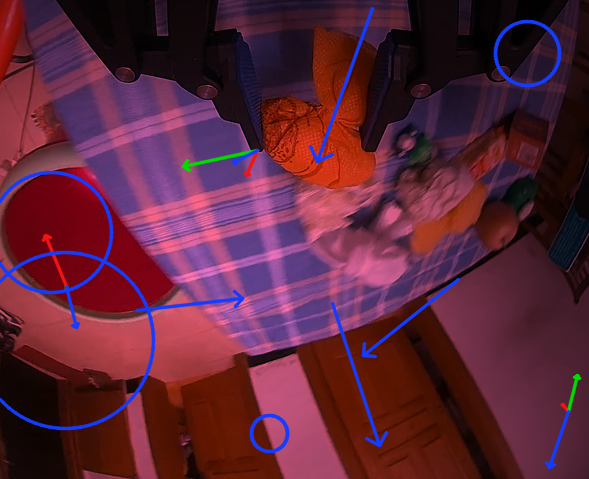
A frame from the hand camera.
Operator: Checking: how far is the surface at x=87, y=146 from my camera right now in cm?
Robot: 13.6
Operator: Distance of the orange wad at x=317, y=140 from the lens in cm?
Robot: 10.4
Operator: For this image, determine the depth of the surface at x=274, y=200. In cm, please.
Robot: 22.0
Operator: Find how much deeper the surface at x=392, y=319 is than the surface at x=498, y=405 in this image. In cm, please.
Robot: 100.8
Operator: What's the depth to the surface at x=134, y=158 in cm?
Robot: 15.6
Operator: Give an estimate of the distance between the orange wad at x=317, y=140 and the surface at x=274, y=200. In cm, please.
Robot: 11.9
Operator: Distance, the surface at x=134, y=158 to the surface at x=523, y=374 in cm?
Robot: 219.9
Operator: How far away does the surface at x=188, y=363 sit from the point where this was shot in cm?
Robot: 178.1
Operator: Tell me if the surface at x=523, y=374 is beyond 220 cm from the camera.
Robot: No
